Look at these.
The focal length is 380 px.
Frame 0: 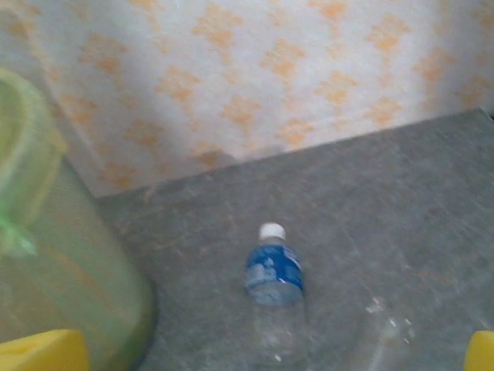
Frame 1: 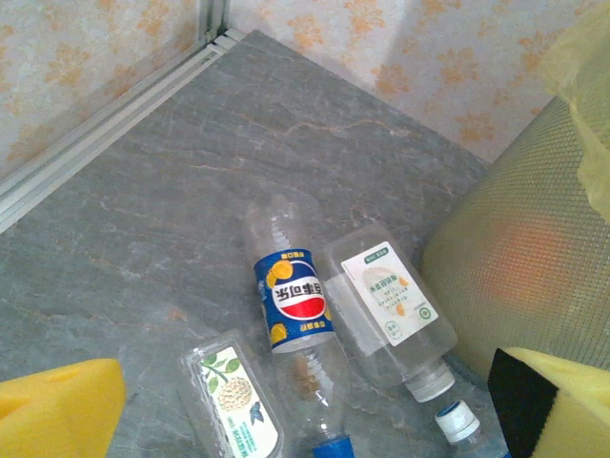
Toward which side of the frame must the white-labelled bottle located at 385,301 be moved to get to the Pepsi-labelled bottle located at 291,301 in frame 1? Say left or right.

Left

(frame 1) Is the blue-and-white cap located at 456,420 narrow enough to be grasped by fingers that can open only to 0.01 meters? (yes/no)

No

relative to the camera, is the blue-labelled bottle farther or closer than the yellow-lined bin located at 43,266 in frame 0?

Farther

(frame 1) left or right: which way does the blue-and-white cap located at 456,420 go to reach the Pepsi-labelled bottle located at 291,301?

Left

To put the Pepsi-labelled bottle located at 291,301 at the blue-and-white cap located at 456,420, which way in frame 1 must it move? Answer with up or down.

Down

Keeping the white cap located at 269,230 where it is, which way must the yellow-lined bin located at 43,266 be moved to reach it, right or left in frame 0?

Right

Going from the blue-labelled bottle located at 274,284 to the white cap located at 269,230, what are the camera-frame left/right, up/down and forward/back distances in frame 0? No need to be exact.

Left by 0.01 meters / up by 0.05 meters / forward by 0.07 meters

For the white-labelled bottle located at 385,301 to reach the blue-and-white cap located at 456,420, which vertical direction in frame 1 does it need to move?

Down

